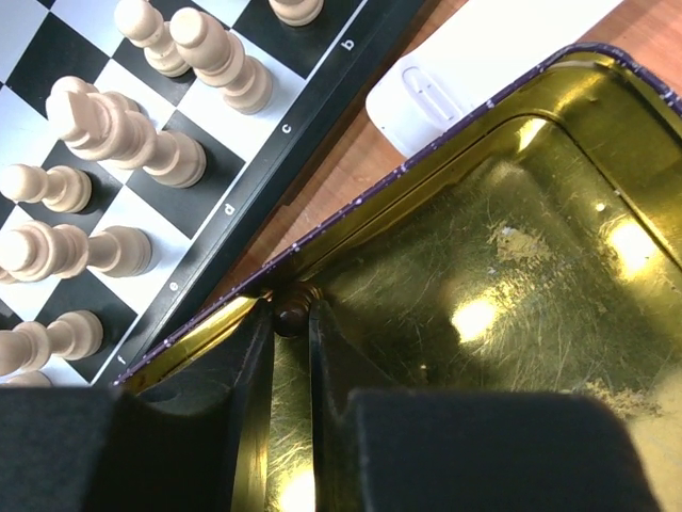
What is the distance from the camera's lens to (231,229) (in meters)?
0.145

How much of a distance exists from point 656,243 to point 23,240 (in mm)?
169

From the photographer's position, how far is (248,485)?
8.1 centimetres

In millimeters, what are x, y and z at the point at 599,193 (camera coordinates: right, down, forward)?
(76, -18, 140)

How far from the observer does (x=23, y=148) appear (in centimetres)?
15.7

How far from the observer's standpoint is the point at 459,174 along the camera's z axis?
14.2 centimetres

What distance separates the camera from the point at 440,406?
33mm

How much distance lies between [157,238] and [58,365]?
59 millimetres

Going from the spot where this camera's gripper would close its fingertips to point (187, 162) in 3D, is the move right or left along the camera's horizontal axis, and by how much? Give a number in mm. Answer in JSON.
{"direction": "left", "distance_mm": 31}

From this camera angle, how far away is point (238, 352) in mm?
97

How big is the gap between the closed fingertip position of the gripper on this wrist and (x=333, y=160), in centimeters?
5.3

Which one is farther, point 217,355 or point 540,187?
point 540,187

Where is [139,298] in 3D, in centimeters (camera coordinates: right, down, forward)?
(-6.8, 1.4, 15.0)

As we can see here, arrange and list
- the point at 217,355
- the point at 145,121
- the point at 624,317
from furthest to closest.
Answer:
the point at 624,317, the point at 145,121, the point at 217,355

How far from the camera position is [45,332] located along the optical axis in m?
0.130

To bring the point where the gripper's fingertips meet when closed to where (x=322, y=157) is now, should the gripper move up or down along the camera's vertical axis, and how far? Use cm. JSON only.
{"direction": "up", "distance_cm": 5.1}

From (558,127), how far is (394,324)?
0.251 feet

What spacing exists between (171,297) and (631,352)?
143 mm

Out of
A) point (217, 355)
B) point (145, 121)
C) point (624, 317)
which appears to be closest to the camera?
point (217, 355)

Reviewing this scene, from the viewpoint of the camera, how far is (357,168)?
154 mm

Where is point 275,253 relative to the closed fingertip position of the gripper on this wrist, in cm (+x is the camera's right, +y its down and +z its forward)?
(-0.7, -2.0, 0.9)

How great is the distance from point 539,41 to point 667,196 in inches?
2.06

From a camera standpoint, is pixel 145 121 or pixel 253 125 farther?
pixel 253 125

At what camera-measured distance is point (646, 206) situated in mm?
129

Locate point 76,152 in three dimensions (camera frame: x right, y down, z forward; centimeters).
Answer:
(-6.2, -2.4, 10.3)

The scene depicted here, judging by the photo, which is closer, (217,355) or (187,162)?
(217,355)

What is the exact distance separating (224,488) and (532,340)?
111mm
